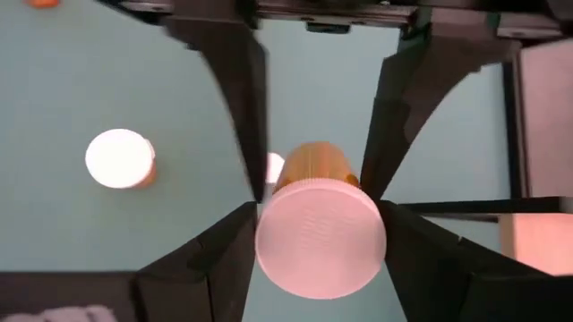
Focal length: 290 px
Figure out whether the white cap at (x=322, y=236) or point (x=175, y=244) is nearer the camera. -> the white cap at (x=322, y=236)
What's the depth of point (x=185, y=289) in this frame? -> 2 inches
In terms of distance from the camera, does point (x=247, y=140) exceed point (x=124, y=140)? Reply YES or NO. -> NO
